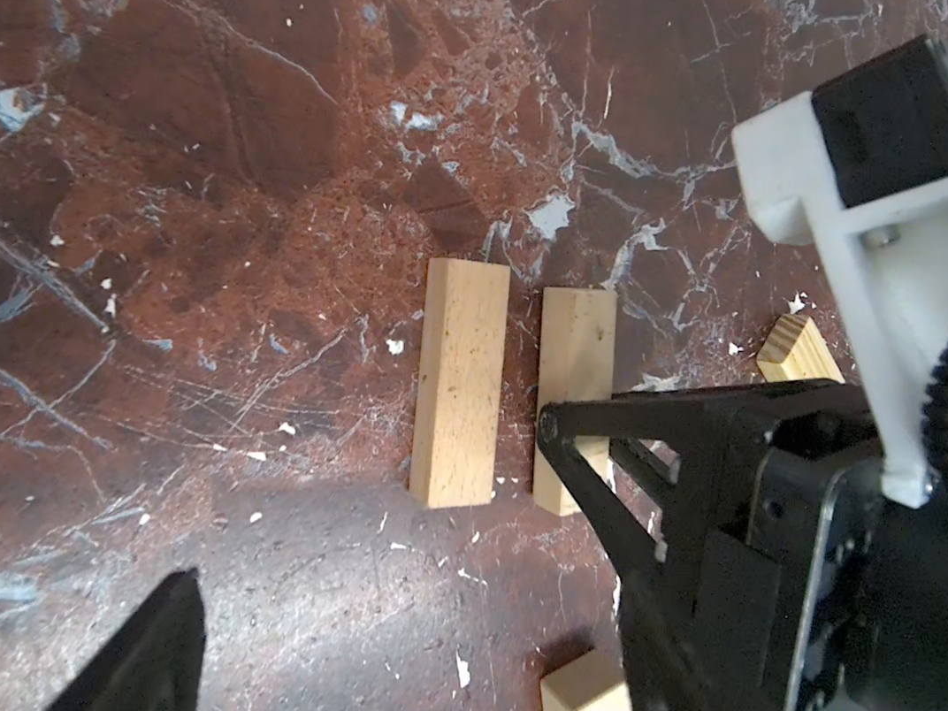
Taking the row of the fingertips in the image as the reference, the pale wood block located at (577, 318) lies above it.
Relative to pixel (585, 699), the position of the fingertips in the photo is higher.
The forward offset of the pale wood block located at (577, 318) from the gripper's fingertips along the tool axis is 5.0 in.
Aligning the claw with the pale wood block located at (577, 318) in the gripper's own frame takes 2.4 in right and 1.0 in down.
